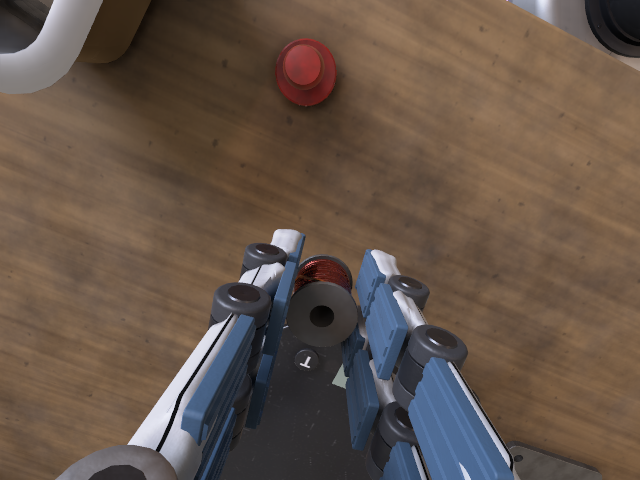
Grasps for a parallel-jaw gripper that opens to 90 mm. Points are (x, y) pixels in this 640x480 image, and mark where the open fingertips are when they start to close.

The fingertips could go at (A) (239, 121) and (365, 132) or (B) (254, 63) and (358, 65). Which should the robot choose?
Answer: B

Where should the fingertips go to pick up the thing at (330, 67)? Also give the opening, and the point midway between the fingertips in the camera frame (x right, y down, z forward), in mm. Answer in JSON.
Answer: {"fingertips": [[263, 95], [350, 52]], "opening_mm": 58, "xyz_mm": [-8, -99, 217]}

